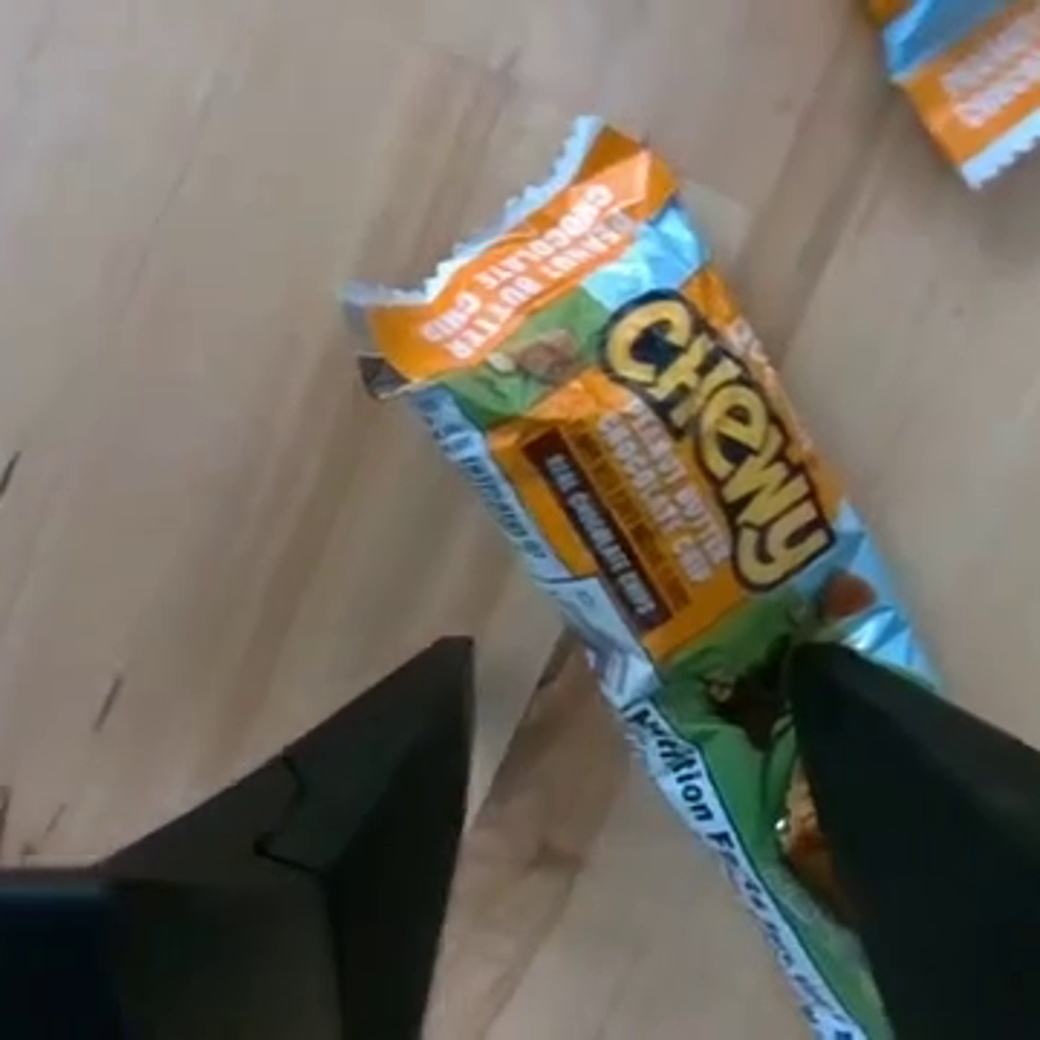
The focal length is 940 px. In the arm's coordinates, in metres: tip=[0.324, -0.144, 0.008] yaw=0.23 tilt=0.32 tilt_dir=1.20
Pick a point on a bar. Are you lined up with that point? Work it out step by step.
Bar: pixel (634, 521)
Going straight down, the gripper lands at: (653, 692)
Offset right in the image ≈ -0.005 m
Offset up in the image ≈ 0.021 m
Image right, in the arm's axes = (cos(yaw), sin(yaw)) = (cos(0.23), sin(0.23)) = (0.974, 0.228)
Image up, in the arm's axes = (-sin(yaw), cos(yaw)) = (-0.228, 0.974)
Move = offset right · image right + offset up · image up = -0.005 · (0.974, 0.228) + 0.021 · (-0.228, 0.974) = (-0.010, 0.019) m
Goal = tip + move = (0.324, -0.144) + (-0.010, 0.019) = (0.314, -0.125) m
Distance to move = √((-0.010)² + 0.019²) = 0.021 m
Lined up (within 0.02 m)? 0.021 ≥ 0.02, so no
